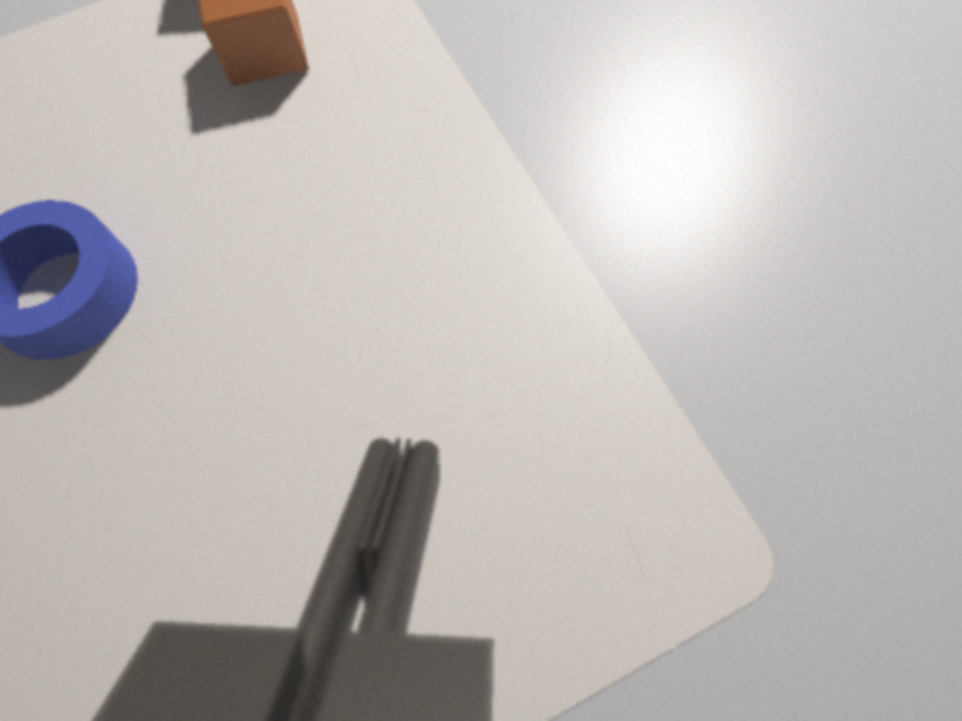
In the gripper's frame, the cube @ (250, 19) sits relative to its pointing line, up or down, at 5.6 centimetres up.
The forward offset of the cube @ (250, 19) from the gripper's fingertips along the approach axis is 20.1 centimetres.
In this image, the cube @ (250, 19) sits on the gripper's left.
